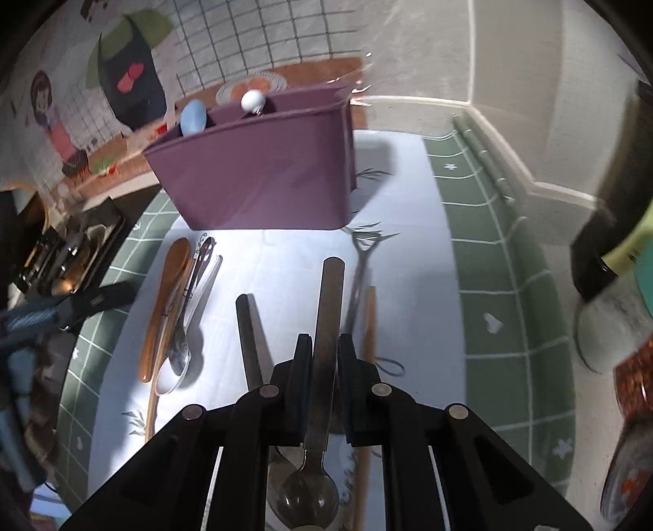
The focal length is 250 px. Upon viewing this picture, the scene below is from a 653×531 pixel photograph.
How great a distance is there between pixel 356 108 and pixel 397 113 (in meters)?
0.057

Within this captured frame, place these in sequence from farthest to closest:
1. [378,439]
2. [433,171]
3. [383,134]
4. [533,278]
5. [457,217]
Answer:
1. [383,134]
2. [433,171]
3. [457,217]
4. [533,278]
5. [378,439]

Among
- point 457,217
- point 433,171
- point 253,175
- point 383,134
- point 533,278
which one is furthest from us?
point 383,134

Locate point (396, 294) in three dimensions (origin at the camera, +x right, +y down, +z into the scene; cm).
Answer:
(4.9, 2.0, 17.0)

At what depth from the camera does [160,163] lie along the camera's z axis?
0.176 metres

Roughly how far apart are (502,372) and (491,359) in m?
0.013

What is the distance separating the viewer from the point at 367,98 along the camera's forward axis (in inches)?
11.26

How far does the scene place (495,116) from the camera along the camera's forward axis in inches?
7.73

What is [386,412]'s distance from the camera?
2.56 inches

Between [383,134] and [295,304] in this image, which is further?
[383,134]

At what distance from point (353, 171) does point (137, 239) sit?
280 mm

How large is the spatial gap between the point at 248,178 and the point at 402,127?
0.795 feet

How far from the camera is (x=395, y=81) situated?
0.862 feet

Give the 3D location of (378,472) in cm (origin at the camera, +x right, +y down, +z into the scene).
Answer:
(2.9, 11.2, 10.2)

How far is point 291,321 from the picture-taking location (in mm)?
169

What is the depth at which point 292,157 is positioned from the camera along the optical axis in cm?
16.3

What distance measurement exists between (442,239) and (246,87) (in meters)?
0.339

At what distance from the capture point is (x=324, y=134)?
14.7cm

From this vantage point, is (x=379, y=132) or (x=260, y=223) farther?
(x=379, y=132)

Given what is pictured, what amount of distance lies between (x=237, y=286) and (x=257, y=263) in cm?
2.6

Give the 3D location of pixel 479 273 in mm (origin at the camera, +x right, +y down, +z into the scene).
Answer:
(116, 5, 166)

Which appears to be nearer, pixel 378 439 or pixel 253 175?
pixel 378 439

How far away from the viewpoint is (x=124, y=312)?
0.198 metres
